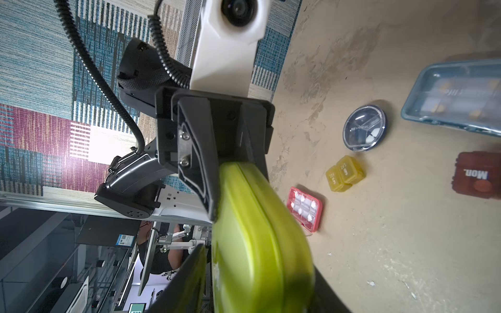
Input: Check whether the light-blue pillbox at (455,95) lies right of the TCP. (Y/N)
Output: Y
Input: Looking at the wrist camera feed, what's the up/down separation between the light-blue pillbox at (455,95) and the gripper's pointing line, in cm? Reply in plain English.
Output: Nudge it 5.6 centimetres up.
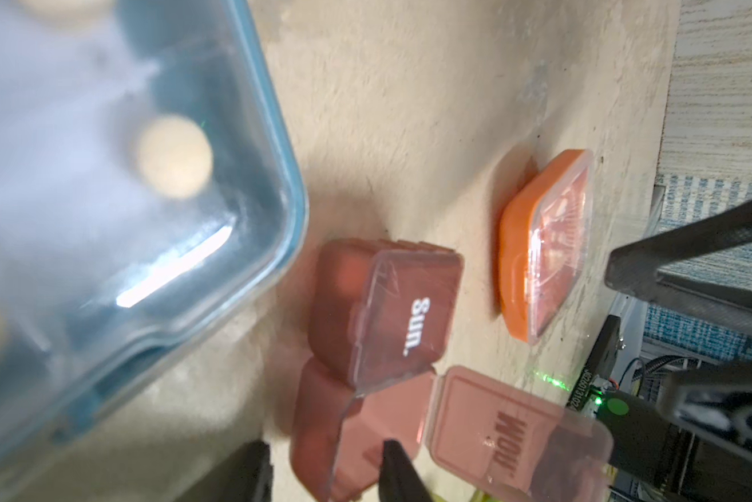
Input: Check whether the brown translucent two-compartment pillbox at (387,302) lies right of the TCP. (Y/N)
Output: Y
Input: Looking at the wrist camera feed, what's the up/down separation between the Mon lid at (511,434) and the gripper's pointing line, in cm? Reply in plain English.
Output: Nudge it 0.1 centimetres up.
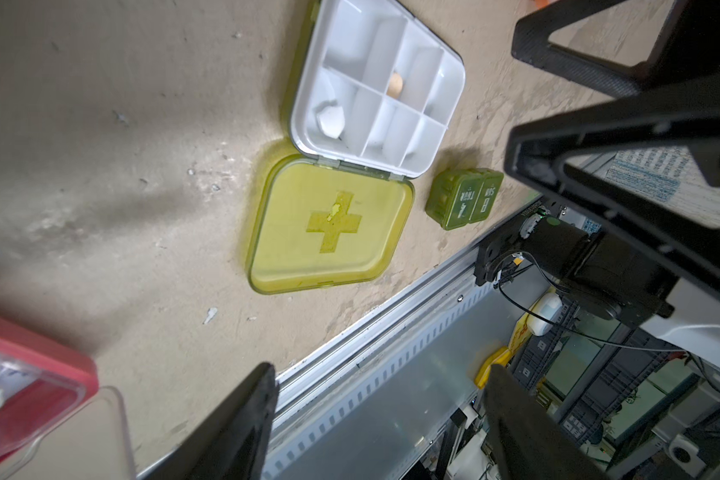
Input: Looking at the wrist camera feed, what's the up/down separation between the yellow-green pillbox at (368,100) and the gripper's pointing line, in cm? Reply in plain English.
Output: Nudge it 7.3 centimetres up.
